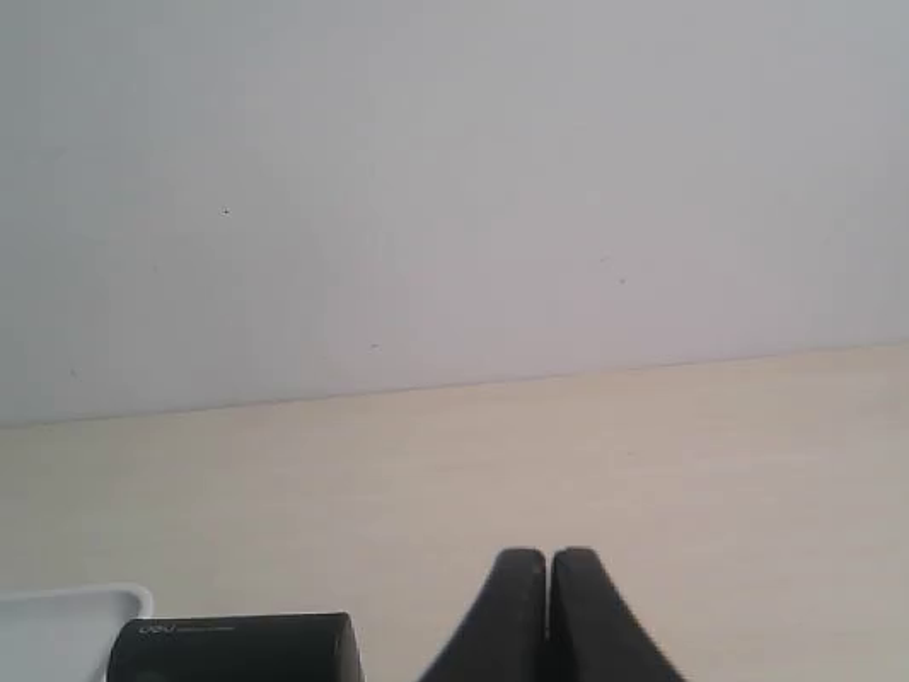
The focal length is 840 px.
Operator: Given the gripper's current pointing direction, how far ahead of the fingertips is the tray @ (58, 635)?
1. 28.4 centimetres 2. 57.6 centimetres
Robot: 1
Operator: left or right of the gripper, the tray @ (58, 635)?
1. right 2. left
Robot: 2
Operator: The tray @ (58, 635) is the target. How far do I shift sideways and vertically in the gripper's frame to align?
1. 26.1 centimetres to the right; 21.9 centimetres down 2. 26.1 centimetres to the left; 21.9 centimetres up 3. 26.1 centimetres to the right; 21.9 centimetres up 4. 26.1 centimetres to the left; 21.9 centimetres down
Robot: 4
